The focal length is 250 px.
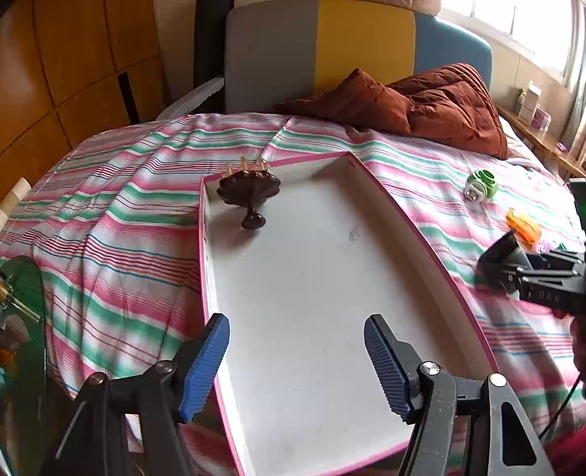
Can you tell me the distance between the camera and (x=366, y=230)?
24.7 cm

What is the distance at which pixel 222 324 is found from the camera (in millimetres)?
107

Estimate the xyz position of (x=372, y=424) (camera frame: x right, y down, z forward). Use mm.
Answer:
(55, 127, 129)

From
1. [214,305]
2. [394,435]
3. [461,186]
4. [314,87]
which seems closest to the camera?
[394,435]

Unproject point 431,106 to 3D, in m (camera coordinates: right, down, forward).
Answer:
(0.283, -0.276, 0.406)

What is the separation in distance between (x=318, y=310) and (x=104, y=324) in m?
0.207

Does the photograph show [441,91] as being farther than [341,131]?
Yes

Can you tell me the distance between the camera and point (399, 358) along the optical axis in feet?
0.250

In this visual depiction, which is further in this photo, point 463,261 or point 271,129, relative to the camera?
point 271,129

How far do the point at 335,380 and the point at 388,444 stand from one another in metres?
0.065

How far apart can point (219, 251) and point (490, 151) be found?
58.6 cm

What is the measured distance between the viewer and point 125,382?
63mm

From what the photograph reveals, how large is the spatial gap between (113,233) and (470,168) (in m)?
0.589

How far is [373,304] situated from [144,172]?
37.4cm

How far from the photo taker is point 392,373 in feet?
0.244

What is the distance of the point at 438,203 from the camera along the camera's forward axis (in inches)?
11.38

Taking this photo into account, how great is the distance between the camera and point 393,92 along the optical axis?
0.387 m

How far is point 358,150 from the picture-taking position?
14.92 inches

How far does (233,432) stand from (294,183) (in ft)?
0.875

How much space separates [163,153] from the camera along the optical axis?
1.252ft

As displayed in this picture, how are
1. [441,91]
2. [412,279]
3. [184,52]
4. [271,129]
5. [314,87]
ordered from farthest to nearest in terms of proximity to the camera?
[184,52], [314,87], [441,91], [271,129], [412,279]

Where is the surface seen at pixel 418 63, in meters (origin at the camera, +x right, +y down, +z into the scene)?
(0.475, -0.678, 0.693)

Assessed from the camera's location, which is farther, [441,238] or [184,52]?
[184,52]
